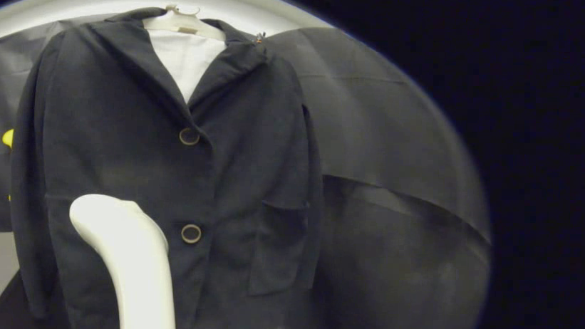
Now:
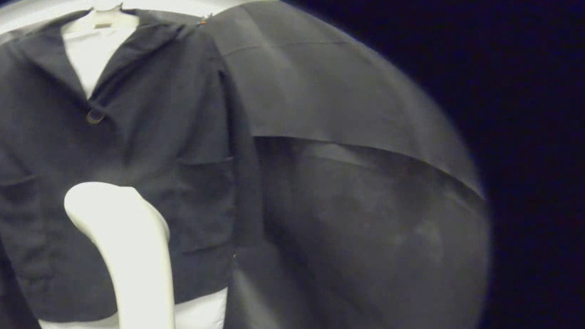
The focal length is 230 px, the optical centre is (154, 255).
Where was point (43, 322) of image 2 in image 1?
out of view
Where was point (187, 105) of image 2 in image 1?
[277, 141]
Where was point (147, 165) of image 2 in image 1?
[235, 203]
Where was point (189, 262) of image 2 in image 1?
[252, 304]
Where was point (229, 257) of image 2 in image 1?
[287, 301]
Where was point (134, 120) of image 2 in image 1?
[228, 150]
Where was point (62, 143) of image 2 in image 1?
[149, 162]
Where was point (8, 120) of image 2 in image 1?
[84, 120]
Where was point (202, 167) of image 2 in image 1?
[285, 212]
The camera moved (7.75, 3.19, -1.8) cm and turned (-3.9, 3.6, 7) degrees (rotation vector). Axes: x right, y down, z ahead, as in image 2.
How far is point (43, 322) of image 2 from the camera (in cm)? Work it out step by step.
Same point in image 1: out of view, so can't triangulate
Depth by eye ≈ 32.6 cm
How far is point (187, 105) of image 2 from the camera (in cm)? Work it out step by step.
Same point in image 1: (277, 141)
Lens distortion: too large to triangulate
Depth by eye ≈ 24.3 cm
